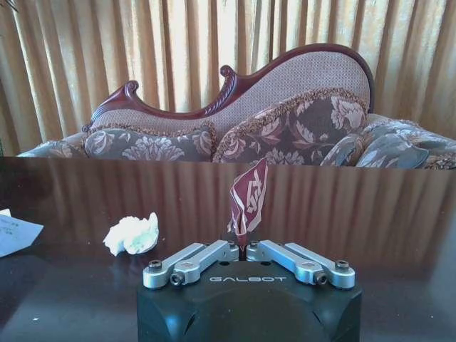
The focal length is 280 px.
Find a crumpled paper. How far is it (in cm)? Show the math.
Position in the image: (132, 234)
Endpoints: (103, 239), (158, 231)
Size in the image = √((158 − 103)² + (239 − 231)²) = 56 px
Real size ≈ 4.7 cm
Distance from the camera = focal length × real size ÷ size in the image = 280 × 4.7 ÷ 56 = 23.5 cm
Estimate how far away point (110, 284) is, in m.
0.217
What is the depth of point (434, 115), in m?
2.045
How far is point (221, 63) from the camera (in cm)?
203.2
